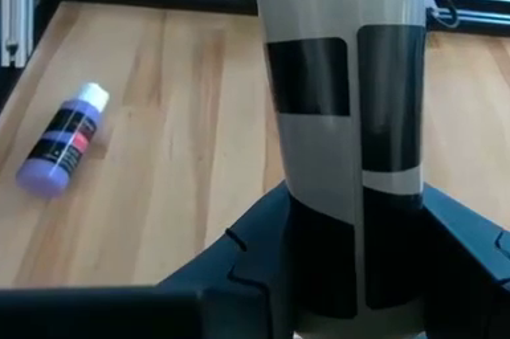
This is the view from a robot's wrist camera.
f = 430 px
[request] Would pushing the cap located at (93, 94) toward the gripper mean moving it leftward in the camera's view?
[reply] No
[request] Which vertical rule-of-thirds line is the paint bottle located at (44, 176) farther from: left or right?
[reply] Right
